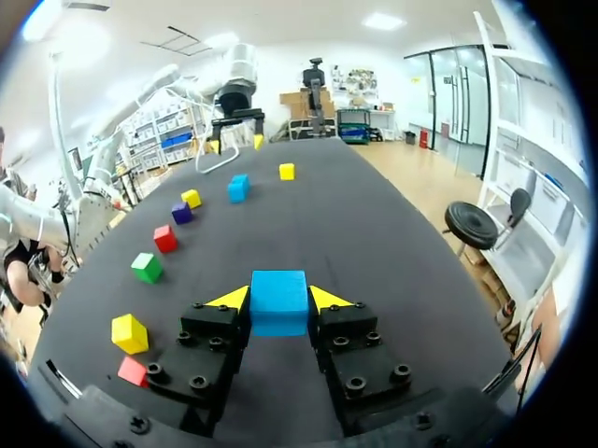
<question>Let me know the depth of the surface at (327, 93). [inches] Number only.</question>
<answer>137.1</answer>
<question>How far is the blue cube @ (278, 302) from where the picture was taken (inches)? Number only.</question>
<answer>3.5</answer>
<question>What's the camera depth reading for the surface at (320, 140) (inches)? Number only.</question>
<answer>31.8</answer>
